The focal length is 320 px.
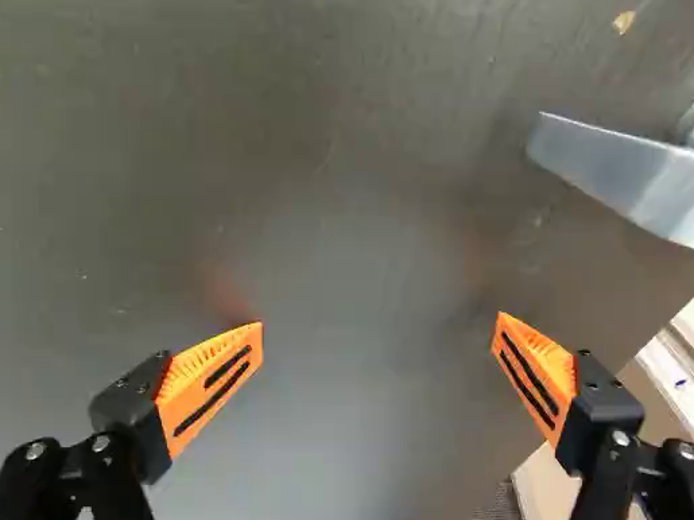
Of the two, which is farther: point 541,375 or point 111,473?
point 541,375

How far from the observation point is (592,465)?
0.300 ft

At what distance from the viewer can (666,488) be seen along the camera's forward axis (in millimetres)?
92

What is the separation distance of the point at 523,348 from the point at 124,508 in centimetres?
15.5

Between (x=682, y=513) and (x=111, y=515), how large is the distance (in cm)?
15.7

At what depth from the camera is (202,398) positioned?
14.1 cm

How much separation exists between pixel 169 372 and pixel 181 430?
0.02 meters

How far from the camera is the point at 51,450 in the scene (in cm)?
10.5

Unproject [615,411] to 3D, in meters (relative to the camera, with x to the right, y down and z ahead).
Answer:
(0.094, 0.053, 0.106)

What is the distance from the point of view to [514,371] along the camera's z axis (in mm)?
157

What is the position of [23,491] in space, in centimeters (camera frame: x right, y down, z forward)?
(-9.1, 6.5, 9.3)

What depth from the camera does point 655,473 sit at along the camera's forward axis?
9.2cm

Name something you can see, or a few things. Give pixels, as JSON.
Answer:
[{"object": "silver lever handle", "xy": [679, 190]}]

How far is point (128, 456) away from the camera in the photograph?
0.10 m

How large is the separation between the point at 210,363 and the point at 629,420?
164 millimetres

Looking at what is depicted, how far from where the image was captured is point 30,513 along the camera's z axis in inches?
3.35
